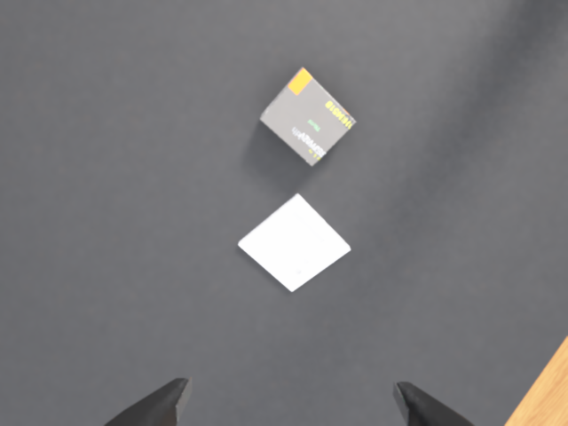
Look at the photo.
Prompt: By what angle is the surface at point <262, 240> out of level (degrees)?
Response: 0

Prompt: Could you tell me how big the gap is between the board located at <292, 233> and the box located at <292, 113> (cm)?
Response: 5

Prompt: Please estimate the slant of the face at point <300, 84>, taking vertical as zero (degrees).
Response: 90

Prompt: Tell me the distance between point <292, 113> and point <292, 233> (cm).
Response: 17

